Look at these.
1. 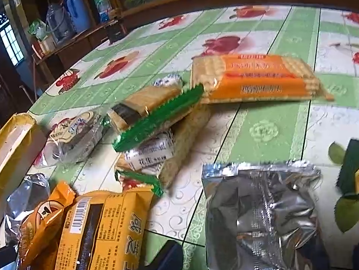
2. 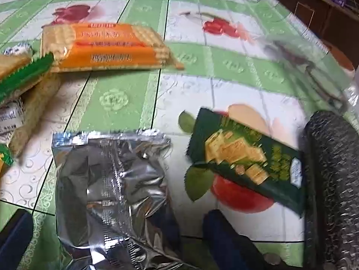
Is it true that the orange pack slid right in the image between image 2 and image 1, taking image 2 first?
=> Yes.
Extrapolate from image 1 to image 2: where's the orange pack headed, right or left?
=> Left.
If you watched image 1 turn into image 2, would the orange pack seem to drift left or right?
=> Left.
